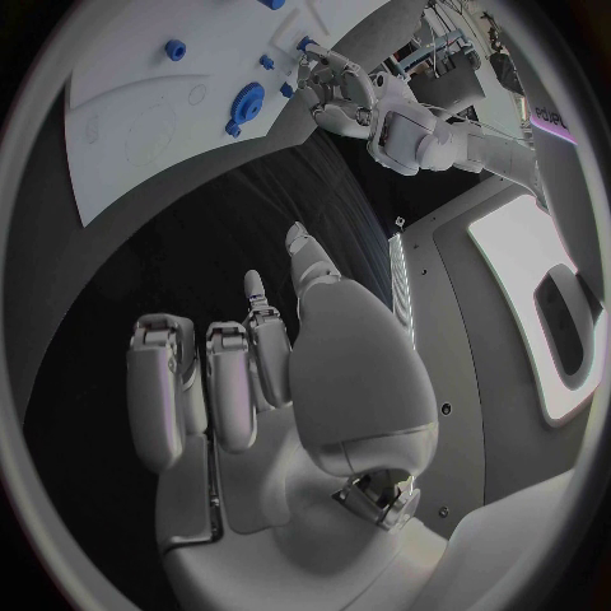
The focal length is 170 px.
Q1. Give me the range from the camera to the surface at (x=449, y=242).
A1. 1.72 meters

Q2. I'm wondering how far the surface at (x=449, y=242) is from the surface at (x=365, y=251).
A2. 1.30 meters

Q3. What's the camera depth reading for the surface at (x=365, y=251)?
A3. 1.76 meters

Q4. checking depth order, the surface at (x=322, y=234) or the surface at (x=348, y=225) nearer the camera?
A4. the surface at (x=322, y=234)

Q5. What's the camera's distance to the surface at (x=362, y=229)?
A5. 1.86 meters

